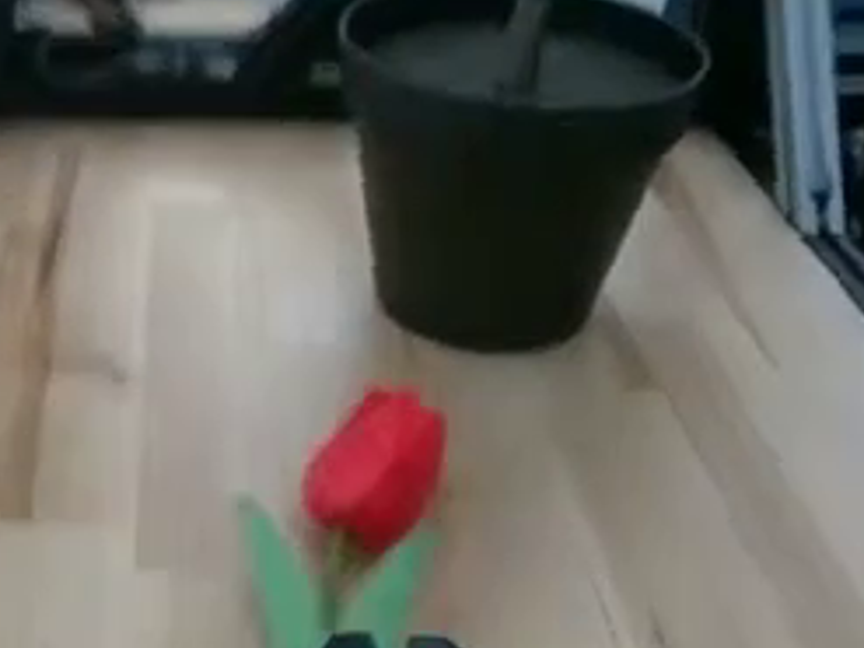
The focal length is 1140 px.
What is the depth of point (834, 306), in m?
0.44
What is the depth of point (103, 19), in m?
0.58
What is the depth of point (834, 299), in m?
0.45
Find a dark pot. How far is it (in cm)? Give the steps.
Pixel: (508, 180)
Edges: (362, 166), (655, 166)
Span in pixels = 655 − 362 = 293 px
Real span ≈ 9.5 cm
Distance = focal length × real span / span in pixels = 1140 × 9.5 / 293 = 37.0 cm
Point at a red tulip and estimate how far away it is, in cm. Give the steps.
Pixel: (376, 464)
Edges: (337, 436), (425, 506)
Span in pixels = √((425 − 337)² + (506 − 436)²) = 112 px
Real span ≈ 3.3 cm
Distance = focal length × real span / span in pixels = 1140 × 3.3 / 112 = 33.6 cm
